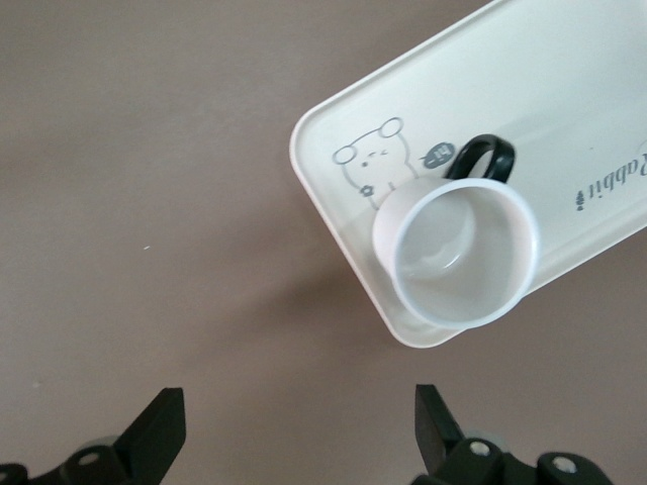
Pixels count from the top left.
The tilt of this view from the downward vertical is 13°.
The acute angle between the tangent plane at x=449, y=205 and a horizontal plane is 2°.
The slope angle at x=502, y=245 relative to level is 85°.
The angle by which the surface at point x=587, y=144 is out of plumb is 89°.
